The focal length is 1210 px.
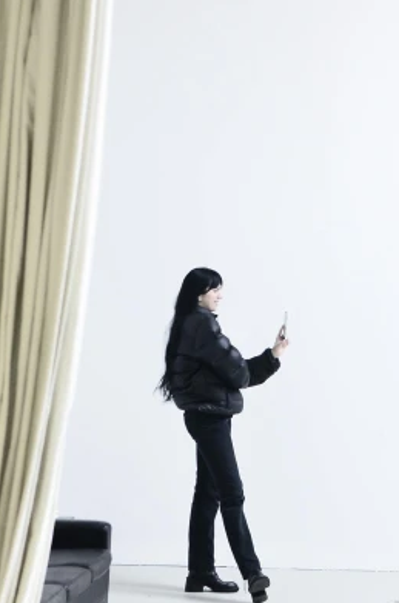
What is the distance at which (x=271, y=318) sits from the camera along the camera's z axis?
21.9 ft

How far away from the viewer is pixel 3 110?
3.30 metres

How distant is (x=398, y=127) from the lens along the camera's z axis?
663cm

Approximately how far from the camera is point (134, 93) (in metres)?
6.82

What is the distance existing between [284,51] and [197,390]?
212 cm

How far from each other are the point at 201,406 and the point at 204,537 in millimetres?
664

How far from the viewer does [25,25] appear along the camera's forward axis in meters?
3.34

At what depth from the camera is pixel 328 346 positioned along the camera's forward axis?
6.62m

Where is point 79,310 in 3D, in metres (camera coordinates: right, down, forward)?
(-0.33, 0.03, 3.31)

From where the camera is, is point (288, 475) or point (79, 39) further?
point (288, 475)

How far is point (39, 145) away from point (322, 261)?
11.6 ft

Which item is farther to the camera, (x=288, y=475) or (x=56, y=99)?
(x=288, y=475)

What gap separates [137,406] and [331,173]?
1674mm

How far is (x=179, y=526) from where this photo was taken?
667 centimetres

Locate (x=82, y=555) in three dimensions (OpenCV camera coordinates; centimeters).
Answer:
(-48, 104, 497)

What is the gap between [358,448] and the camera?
6577 mm

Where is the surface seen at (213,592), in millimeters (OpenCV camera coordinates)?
(68, 1412, 5898)

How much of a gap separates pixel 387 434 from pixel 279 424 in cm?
59

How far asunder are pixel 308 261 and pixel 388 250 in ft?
1.44

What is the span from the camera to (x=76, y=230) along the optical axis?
3.32 metres

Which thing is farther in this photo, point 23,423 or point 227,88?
point 227,88
